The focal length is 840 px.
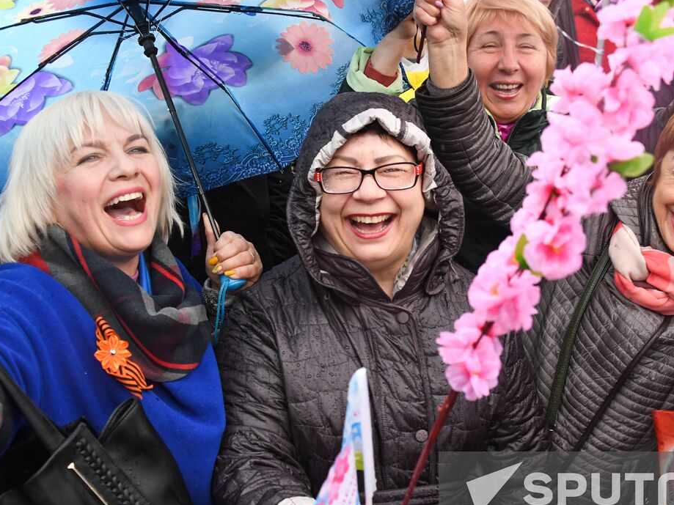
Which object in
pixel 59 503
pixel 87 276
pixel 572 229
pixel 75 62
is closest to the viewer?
pixel 572 229

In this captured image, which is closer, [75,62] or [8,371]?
[8,371]

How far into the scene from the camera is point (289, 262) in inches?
88.8

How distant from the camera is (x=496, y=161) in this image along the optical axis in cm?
238

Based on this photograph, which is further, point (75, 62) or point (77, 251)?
point (75, 62)

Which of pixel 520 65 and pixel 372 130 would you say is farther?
pixel 520 65

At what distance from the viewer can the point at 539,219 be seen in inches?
45.4

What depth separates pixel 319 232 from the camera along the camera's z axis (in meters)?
2.19

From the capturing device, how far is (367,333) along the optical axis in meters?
2.10

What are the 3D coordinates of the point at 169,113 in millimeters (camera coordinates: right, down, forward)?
(-512, -425, 2620)

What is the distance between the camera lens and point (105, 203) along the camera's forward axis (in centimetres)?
206

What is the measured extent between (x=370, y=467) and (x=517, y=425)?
0.89m

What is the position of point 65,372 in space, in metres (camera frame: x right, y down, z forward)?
(-0.59, 0.26, 1.87)

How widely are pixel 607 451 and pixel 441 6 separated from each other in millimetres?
1298

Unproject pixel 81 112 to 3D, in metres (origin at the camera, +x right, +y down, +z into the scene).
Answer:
(-0.62, -0.34, 2.11)

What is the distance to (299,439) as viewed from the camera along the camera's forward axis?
2.05m

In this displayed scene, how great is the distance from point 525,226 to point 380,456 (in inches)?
42.3

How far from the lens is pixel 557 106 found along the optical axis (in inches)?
44.4

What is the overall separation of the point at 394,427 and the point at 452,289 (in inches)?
16.0

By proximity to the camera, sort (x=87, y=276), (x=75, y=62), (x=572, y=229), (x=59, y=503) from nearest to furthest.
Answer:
(x=572, y=229) → (x=59, y=503) → (x=87, y=276) → (x=75, y=62)

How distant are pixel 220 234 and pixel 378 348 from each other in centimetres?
66

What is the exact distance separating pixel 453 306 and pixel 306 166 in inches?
20.6

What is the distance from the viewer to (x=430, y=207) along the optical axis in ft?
7.28
